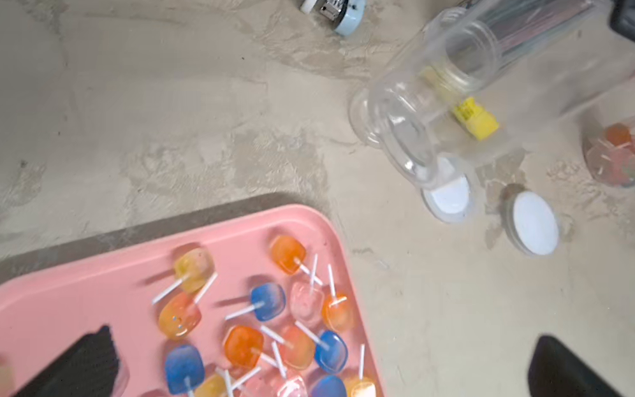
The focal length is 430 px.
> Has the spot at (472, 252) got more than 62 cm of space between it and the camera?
No.
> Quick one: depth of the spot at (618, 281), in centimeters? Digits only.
43.4
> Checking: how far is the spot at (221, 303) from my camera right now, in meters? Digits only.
0.274
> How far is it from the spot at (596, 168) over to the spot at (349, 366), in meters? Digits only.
0.342
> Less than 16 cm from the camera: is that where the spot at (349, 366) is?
No.
